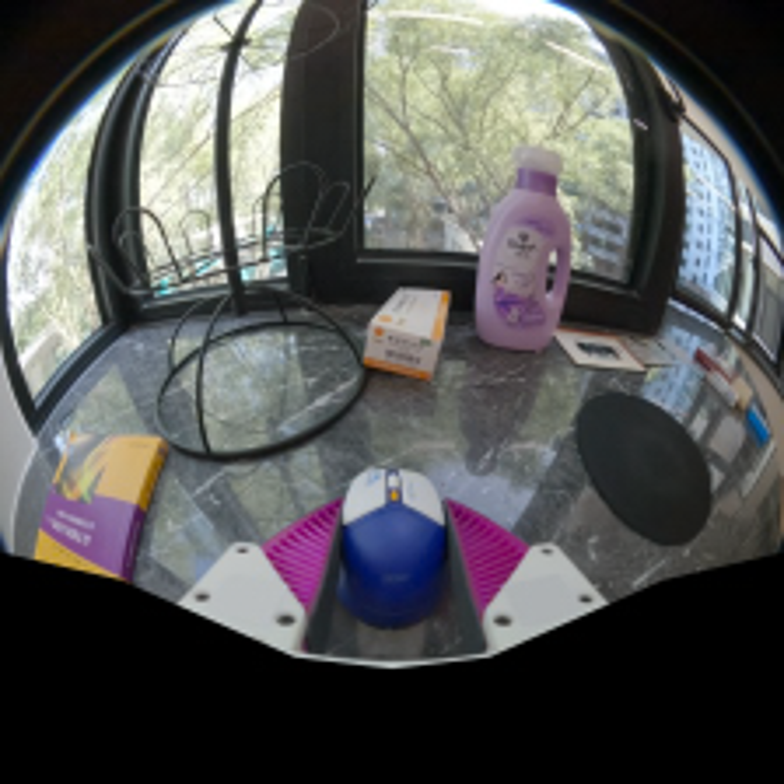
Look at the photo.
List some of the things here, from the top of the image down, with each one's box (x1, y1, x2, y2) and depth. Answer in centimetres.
1. purple detergent bottle: [476, 147, 570, 350]; 28.7 cm
2. white and orange box: [364, 287, 452, 382]; 29.8 cm

